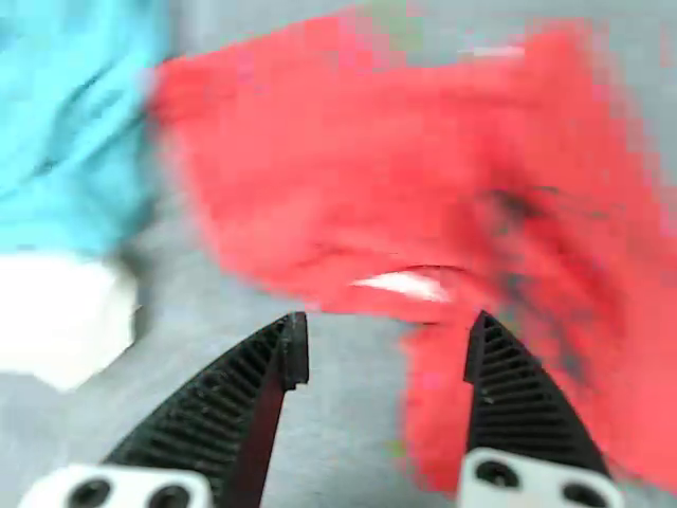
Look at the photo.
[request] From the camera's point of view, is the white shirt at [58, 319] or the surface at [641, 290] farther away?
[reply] The surface at [641, 290]
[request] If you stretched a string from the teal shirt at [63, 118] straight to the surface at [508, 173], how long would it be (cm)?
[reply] ~22.9cm
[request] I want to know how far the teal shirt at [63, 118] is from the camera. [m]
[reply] ~0.237m
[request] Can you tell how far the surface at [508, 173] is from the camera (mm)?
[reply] ~260mm
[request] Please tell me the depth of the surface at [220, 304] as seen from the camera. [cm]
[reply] ~26.3cm
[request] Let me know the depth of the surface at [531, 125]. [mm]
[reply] ~257mm
